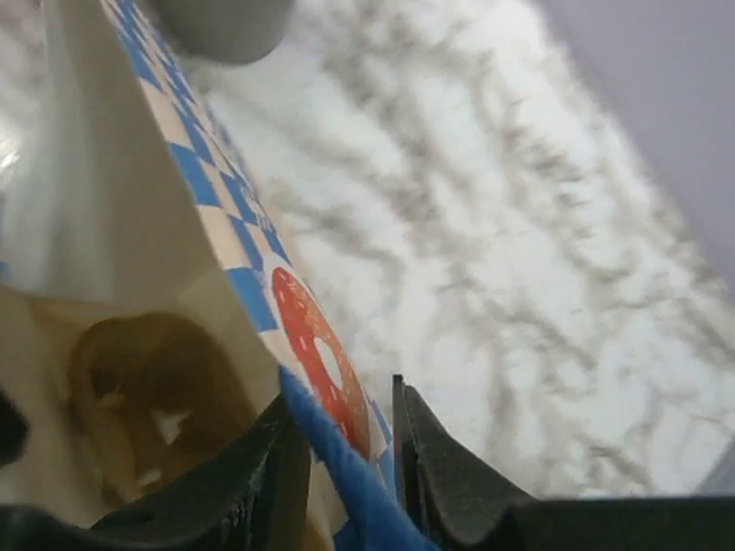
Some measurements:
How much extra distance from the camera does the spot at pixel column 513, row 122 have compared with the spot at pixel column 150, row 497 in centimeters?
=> Around 51.1 centimeters
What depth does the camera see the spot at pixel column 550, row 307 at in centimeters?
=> Around 57.6 centimeters
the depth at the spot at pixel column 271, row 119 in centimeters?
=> Around 51.0 centimeters
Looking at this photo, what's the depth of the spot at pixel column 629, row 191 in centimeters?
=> Around 63.2 centimeters
